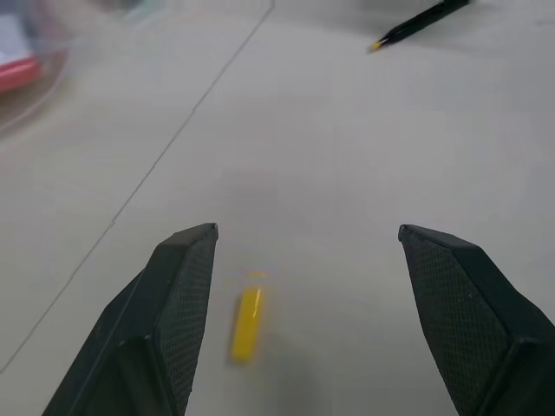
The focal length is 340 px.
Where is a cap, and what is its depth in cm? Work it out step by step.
Location: (247, 321)
Endpoints: (240, 362), (254, 286)
Apparent size = √((254 - 240)² + (362 - 286)²) = 77 px
Physical size ≈ 3.6 cm
Depth = focal length × physical size / apparent size = 340 × 3.6 / 77 = 15.9 cm
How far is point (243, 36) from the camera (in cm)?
30.2
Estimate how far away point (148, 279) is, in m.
0.07
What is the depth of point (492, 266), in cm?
7.0
